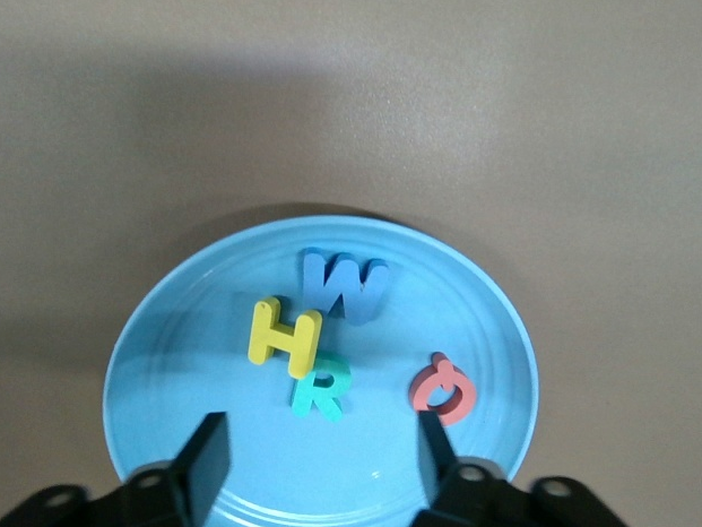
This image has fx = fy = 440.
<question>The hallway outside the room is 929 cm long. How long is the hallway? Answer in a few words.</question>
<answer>929 cm</answer>
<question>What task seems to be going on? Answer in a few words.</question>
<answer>Picking or placing toy letters</answer>
<question>Report the depth value at the blue plate located at (158, 334). (in centimetres) Digits only.</question>
<answer>18.8</answer>
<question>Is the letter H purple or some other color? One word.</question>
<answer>Yellow</answer>
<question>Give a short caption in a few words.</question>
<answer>Colorful letters on a blue plate</answer>
